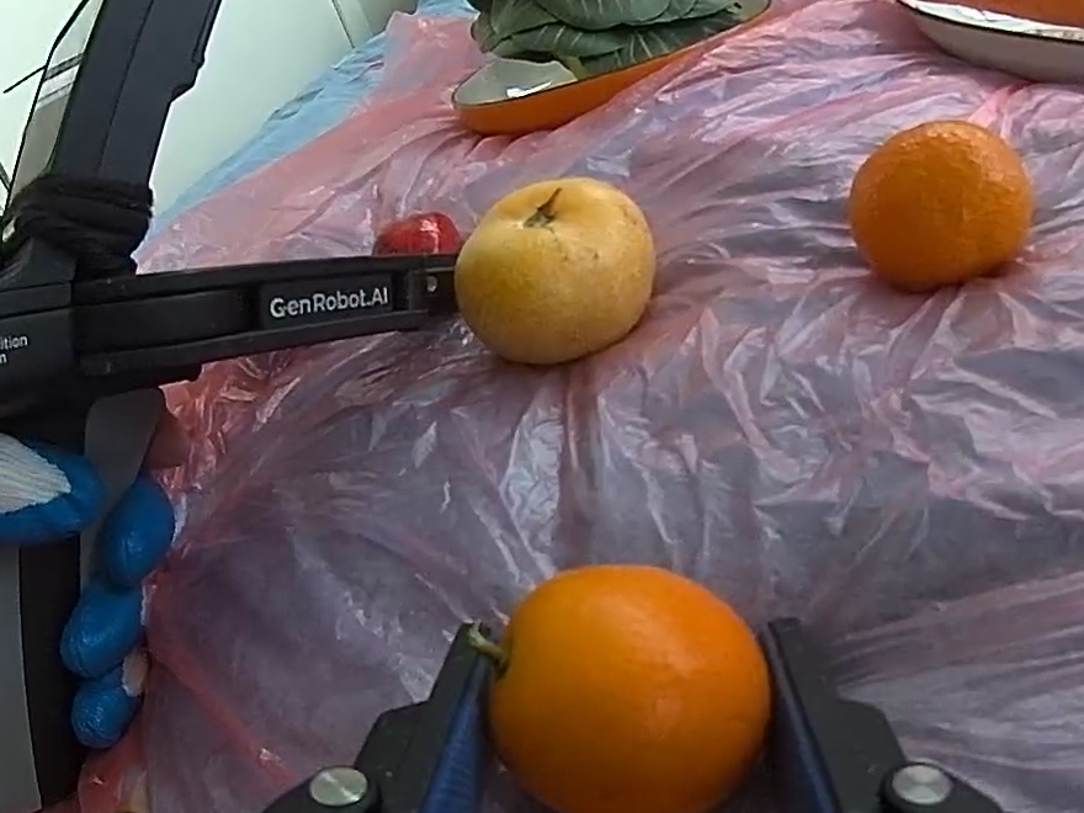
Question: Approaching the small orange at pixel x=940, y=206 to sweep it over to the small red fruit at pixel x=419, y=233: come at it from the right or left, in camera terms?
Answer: right

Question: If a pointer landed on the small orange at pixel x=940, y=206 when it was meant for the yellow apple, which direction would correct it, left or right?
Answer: left

